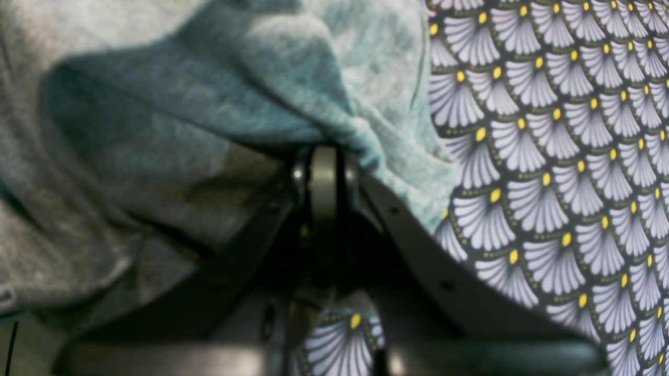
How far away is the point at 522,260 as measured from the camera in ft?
0.42

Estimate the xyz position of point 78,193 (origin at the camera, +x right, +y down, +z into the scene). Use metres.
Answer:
(-0.085, 0.002, 0.094)

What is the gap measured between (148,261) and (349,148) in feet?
0.27

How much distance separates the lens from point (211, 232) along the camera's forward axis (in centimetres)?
9.8

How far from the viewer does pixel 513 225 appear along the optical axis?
0.422 ft

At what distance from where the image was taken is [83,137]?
0.09 metres

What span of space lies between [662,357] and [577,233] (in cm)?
8.4

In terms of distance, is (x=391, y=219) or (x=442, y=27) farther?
(x=442, y=27)

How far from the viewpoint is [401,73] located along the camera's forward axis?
4.66 inches

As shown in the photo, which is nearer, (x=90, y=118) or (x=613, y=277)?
(x=90, y=118)

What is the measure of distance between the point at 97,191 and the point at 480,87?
0.16m

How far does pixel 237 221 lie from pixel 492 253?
0.11 m

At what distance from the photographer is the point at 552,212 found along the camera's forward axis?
5.18 inches

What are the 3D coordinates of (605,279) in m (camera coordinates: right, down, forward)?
(0.129, 0.044, 0.135)

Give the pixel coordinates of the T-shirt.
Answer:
(183,104)

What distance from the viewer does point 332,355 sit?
0.347ft

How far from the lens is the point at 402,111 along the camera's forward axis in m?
0.12
